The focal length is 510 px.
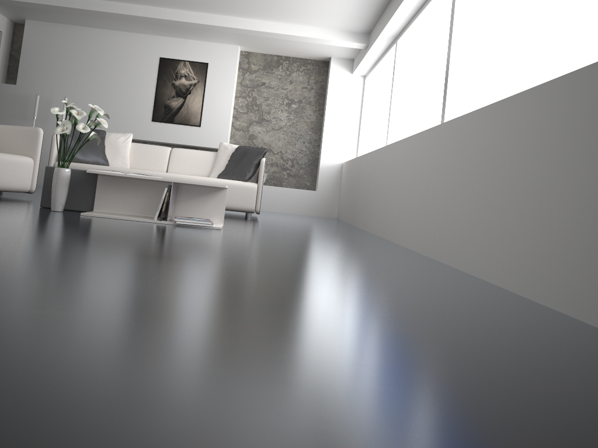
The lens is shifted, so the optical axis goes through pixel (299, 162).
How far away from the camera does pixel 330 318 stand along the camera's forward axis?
1.33 metres

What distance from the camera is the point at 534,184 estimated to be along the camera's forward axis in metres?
2.08

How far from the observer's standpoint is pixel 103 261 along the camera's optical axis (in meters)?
1.82

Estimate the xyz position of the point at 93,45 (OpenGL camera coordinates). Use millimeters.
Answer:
(-3148, 1785, -7863)

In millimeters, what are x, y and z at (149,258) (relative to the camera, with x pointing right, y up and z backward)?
(-577, -373, -1987)

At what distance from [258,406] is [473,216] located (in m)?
2.14

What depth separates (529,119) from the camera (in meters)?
2.18

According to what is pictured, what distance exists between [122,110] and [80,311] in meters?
7.14

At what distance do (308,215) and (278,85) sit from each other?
2140mm

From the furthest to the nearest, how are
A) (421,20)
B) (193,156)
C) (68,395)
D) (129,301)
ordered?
(193,156)
(421,20)
(129,301)
(68,395)

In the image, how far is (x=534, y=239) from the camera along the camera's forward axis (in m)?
2.03

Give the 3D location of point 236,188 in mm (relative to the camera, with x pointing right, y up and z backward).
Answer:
(-669, -275, -5479)

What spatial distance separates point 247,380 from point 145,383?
0.53ft

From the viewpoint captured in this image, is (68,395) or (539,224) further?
(539,224)

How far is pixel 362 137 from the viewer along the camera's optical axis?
7.95 meters

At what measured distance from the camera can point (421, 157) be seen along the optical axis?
373cm

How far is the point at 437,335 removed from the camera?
4.19 ft

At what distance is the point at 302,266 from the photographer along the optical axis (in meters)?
2.23

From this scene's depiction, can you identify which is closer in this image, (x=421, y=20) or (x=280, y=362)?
(x=280, y=362)

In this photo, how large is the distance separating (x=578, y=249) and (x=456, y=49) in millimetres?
2555

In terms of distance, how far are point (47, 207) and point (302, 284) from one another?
280 centimetres

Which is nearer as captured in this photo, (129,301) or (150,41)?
(129,301)

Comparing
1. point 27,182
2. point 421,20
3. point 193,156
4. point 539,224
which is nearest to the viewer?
point 539,224
